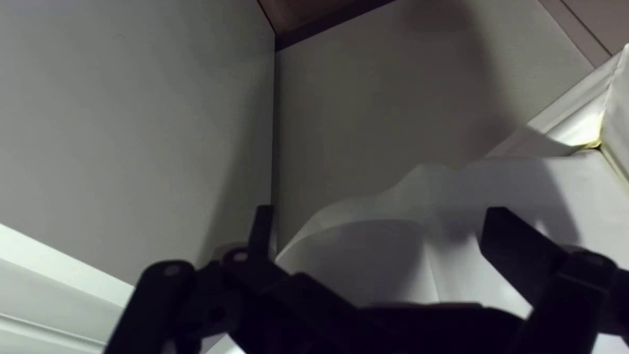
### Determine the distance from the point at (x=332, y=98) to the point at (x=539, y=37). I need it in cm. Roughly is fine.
The segment joining the point at (x=332, y=98) and the point at (x=539, y=37) has a length of 57 cm.

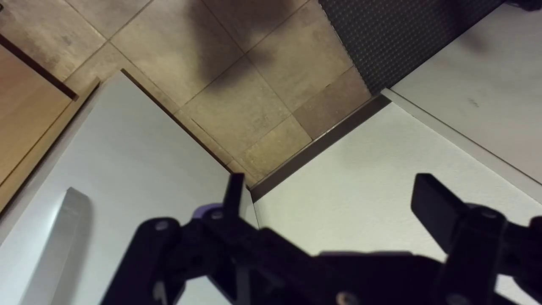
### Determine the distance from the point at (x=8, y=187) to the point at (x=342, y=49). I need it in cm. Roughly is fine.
The segment joining the point at (x=8, y=187) and the point at (x=342, y=49) has a length of 122 cm.

